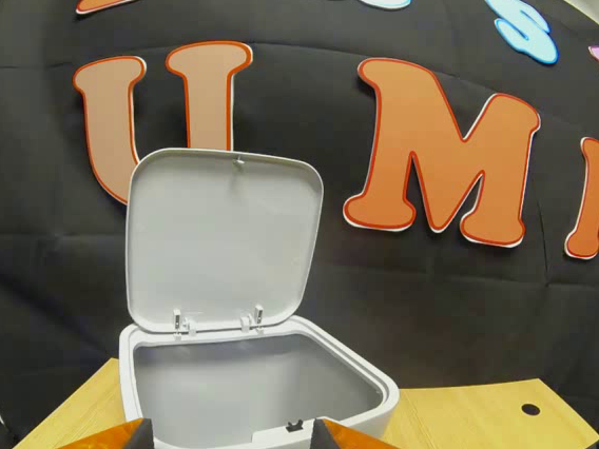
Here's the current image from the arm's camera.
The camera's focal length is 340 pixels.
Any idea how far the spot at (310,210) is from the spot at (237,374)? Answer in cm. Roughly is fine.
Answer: 25cm
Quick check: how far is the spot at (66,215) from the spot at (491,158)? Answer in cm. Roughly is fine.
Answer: 77cm
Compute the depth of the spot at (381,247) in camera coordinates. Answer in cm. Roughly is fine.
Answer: 56cm
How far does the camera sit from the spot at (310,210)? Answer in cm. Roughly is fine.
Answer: 38cm
